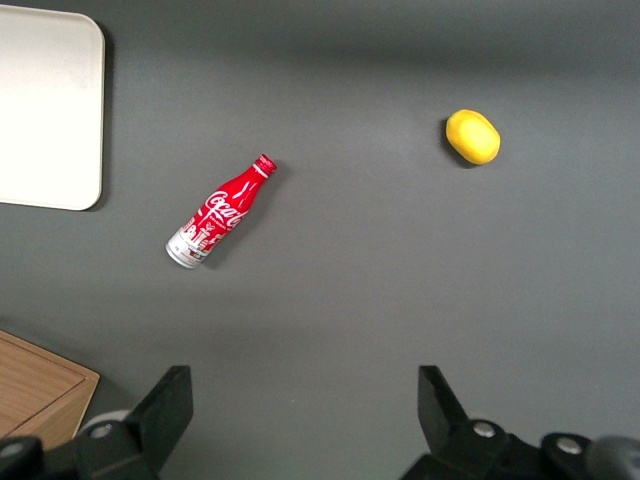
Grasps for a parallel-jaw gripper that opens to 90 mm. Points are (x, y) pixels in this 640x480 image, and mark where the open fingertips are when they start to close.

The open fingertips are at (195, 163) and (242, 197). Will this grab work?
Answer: No

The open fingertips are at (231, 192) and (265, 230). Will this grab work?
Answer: No

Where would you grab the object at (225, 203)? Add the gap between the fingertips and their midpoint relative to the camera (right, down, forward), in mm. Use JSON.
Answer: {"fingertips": [[205, 193], [242, 230]], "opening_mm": 71, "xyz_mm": [-139, -39, 533]}

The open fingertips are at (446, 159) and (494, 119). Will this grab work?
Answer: Yes

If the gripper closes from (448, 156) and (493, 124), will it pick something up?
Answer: Yes

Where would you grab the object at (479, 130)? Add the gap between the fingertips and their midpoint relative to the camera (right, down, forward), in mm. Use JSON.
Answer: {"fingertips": [[449, 157], [489, 118]], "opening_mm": 75, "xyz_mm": [200, -142, 530]}

